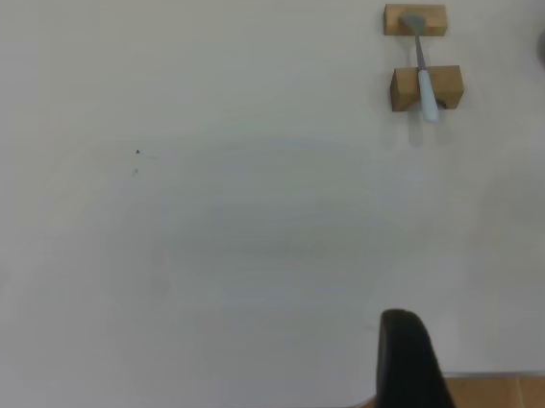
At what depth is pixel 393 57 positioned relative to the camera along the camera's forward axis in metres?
0.59

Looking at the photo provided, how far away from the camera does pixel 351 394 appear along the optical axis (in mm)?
445

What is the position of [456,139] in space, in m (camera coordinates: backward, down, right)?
(-0.546, -0.060, 0.171)

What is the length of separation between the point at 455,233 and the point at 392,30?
22.8 cm

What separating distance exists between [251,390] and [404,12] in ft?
1.31

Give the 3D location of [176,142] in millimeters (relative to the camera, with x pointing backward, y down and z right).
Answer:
(-555, -57, -90)

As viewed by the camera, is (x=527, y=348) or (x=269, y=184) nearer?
(x=527, y=348)

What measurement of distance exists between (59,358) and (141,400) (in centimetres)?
7.5

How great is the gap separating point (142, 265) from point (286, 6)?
0.32 meters

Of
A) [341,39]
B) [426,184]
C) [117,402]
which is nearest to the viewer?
[117,402]

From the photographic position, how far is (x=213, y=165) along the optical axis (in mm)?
542

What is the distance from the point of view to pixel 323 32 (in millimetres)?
611

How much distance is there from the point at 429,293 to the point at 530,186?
140mm

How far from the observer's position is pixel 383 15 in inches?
24.02

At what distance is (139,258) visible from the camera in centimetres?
50.3

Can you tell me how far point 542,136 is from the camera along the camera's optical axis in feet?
1.78

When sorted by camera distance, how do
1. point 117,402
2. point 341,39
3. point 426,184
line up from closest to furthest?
1. point 117,402
2. point 426,184
3. point 341,39

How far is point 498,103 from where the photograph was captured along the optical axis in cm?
56.3

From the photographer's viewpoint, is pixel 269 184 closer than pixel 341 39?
Yes

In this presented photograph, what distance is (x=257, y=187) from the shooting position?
1.739 feet

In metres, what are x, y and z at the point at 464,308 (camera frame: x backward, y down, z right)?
(-0.472, 0.085, 0.155)

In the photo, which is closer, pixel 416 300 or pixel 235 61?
pixel 416 300

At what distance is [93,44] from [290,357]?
0.38m
